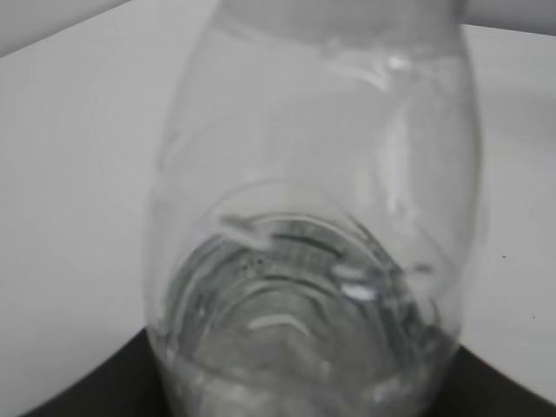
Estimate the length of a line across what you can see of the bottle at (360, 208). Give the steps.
Real size ≈ 20.6 cm
Endpoints: (150, 208), (477, 208)
Size in the image = 477 − 150 = 327 px
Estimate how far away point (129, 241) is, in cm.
24.0
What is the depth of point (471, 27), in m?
0.56
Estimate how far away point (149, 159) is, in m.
0.30
